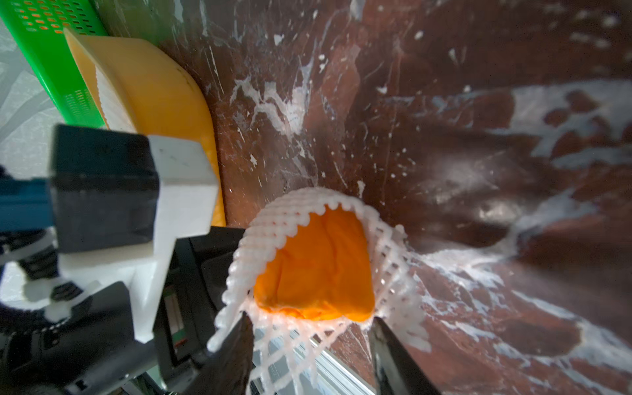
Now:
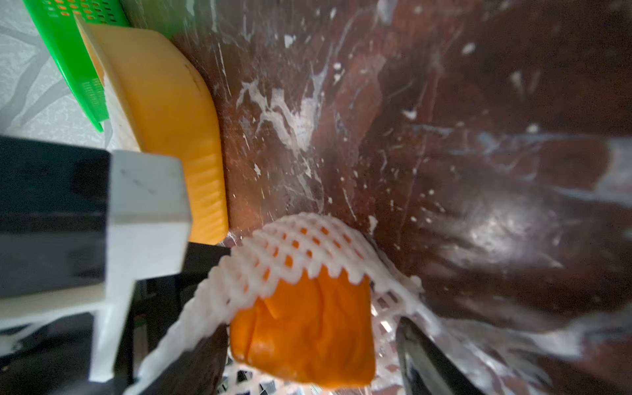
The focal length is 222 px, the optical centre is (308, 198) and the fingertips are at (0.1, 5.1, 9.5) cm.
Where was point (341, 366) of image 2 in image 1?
[352, 292]
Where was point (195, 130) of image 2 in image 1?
[192, 129]
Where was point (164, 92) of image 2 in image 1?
[162, 94]
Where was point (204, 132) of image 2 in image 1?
[200, 130]
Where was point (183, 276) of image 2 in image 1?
[202, 253]
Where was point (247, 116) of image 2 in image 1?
[241, 111]
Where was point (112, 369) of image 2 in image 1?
[152, 330]
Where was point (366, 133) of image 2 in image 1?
[349, 110]
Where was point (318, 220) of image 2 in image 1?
[315, 191]
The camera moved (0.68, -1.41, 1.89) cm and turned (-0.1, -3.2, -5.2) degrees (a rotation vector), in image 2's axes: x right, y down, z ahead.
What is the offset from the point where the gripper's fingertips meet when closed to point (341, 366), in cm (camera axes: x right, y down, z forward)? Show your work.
Match in image 1: (352, 292)
Lens distortion: small
Without the rotation = (352, 292) rotated by (0.1, 3.2, 5.2) degrees = (356, 297)
Parallax in y = 297 − 366 = -69 px
Pixels from centre = 297 − 198 = 99 px
Depth = (focal length × move down − pixels from centre × move ahead) / parallax = (222 × (-1.41) − 99 × 1.89) / (-69) = (-313.02 − 187.11) / (-69) = -500.13 / (-69) = 7.2 cm
Right of the camera ≈ 1.1 cm
Down from the camera ≈ 5.1 cm
From the fingertips = (right, down, depth) − fingertips = (1.1, 5.1, 7.2) − (0.1, 5.1, 9.5) = (1.0, 0.0, -2.3) cm
Between the fingers? yes
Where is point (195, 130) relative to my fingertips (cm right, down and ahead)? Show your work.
Match in image 1: (192, 129)
Lens distortion: small
Without the rotation = (192, 129) rotated by (0.1, 3.2, 5.2) degrees = (214, 121)
Parallax in x = 214 − 195 = 19 px
Pixels from centre = 214 − 308 = -94 px
Depth = (focal length × move right − pixels from centre × move ahead) / parallax = (222 × 0.68 − (-94) × 1.89) / 19 = (150.96 − (-177.66)) / 19 = 328.62 / 19 = 17.3 cm
Right of the camera ≈ -8.8 cm
Down from the camera ≈ -4.9 cm
From the fingertips = (right, down, depth) − fingertips = (-8.8, -4.9, 17.3) − (0.1, 5.1, 9.5) = (-8.9, -10.0, 7.8) cm
Between the fingers? no
